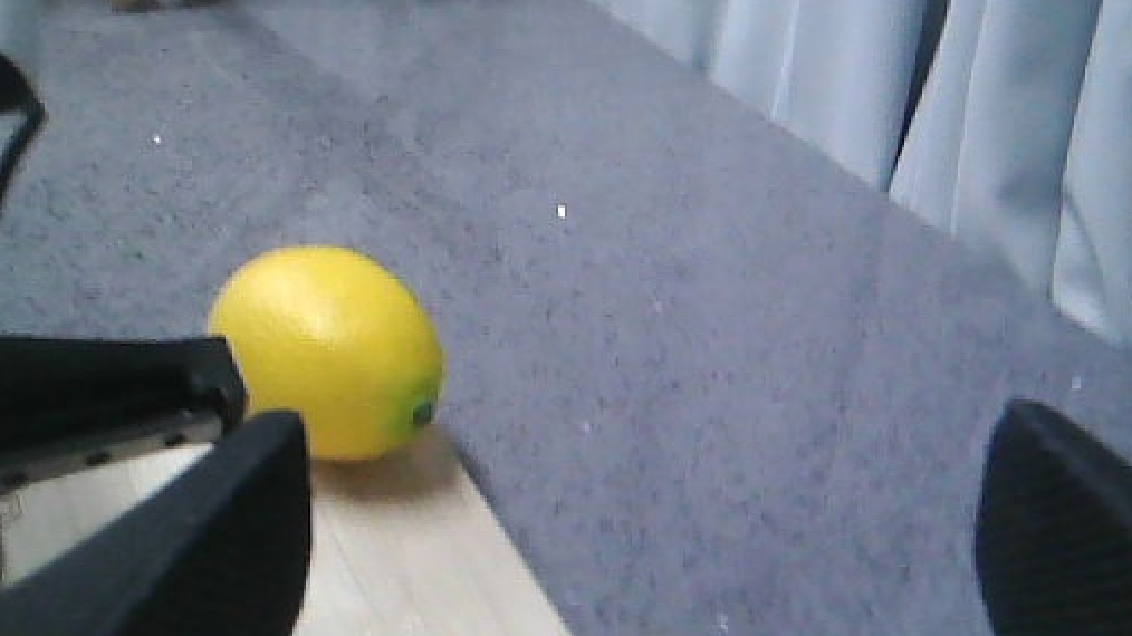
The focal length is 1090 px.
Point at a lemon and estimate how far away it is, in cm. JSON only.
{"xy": [331, 338], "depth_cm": 33.9}
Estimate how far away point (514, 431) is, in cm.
42.6
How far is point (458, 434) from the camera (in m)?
0.420
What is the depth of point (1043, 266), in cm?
58.5
